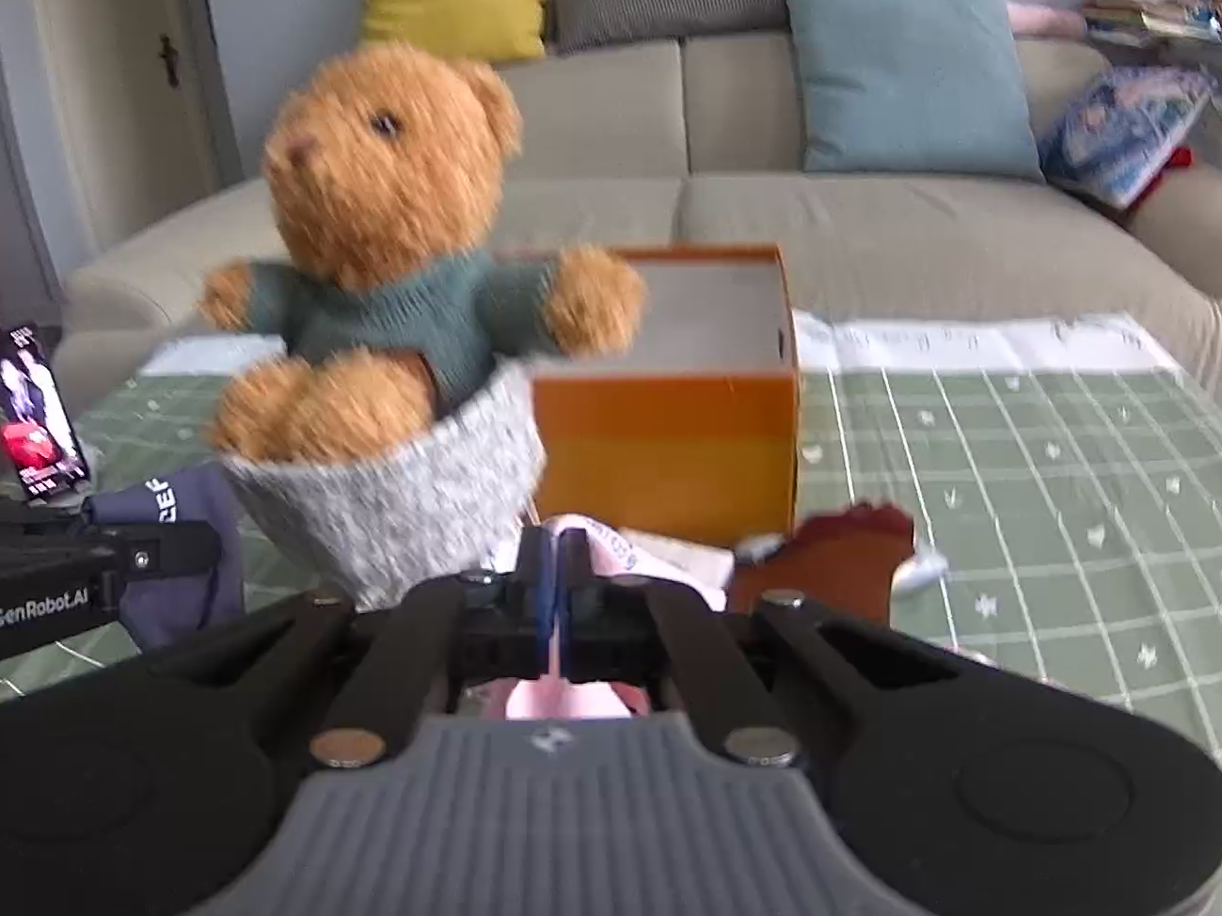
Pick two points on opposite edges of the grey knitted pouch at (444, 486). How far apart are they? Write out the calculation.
True size ≈ 12.4 cm
Opposite edges: (274, 543), (545, 454)
Apparent size = sqrt((545 - 274)^2 + (543 - 454)^2) = 285 px
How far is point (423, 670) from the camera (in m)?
0.076
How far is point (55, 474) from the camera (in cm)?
50.6
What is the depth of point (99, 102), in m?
2.237
